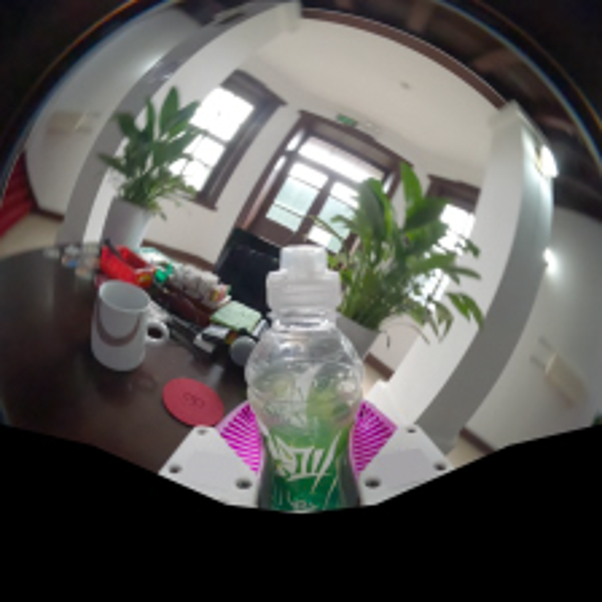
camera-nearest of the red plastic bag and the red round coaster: The red round coaster.
